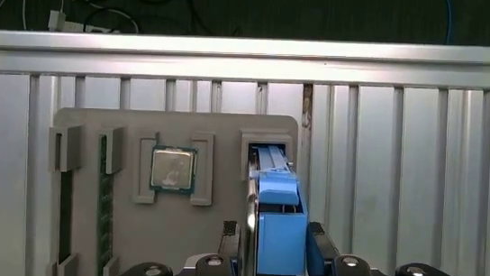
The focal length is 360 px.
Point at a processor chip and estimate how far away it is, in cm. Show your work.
Location: (172, 170)
Opposite edges: (150, 167), (195, 171)
Span in the image = sqrt((195 - 150)^2 + (171 - 167)^2) = 45 px
True span: about 3.7 cm
Distance from the camera = focal length * true span / span in the image = 360 * 3.7 / 45 = 29.6 cm
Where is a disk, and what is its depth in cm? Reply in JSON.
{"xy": [279, 224], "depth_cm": 14.8}
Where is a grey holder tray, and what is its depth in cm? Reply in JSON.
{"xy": [221, 125], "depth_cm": 30.4}
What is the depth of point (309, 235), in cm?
14.2
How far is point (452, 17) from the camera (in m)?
1.155
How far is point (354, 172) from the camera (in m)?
0.314
